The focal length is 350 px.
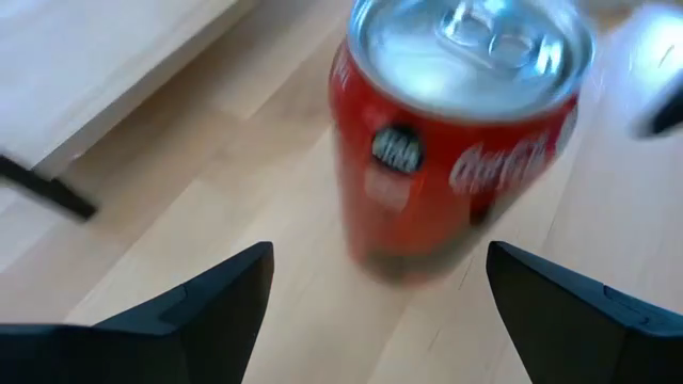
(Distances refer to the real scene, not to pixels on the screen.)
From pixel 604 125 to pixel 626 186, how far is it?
0.043 metres

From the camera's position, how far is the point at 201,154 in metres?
0.211

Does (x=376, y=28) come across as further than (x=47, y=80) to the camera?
No

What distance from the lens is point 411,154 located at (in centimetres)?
8.3

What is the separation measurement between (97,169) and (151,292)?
0.091 meters

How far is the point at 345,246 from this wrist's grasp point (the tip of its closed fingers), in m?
0.072

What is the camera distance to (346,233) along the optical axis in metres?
0.184

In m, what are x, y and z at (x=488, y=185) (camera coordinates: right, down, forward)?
(0.037, -0.003, 0.088)

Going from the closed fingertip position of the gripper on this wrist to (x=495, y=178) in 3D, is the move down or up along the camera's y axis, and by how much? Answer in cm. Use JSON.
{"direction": "up", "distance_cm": 2.3}

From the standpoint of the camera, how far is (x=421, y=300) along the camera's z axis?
0.167 meters

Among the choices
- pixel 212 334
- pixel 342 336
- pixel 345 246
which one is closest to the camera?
pixel 212 334

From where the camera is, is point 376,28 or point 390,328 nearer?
point 376,28

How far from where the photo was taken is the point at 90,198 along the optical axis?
7.83 inches

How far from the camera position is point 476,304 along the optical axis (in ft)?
0.541

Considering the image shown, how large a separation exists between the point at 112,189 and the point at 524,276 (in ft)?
0.711

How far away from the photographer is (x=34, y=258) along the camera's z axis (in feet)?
0.600

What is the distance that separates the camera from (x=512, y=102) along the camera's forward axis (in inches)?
2.98

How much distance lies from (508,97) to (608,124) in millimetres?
187

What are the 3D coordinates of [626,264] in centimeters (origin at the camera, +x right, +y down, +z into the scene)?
(14.2, 3.4, 17.1)

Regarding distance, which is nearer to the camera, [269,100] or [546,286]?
[546,286]

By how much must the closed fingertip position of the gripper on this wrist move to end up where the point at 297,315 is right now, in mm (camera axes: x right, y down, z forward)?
(-33, 38, 56)

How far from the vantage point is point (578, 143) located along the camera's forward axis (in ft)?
0.676

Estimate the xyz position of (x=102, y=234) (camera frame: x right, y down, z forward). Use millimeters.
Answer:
(-133, 21, 188)

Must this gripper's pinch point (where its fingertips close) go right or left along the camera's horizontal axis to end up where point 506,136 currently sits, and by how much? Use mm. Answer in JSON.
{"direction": "right", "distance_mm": 26}

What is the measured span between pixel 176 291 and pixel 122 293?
0.131m

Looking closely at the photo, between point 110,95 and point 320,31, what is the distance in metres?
0.151

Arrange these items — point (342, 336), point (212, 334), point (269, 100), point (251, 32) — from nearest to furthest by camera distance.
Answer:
point (212, 334) → point (342, 336) → point (269, 100) → point (251, 32)
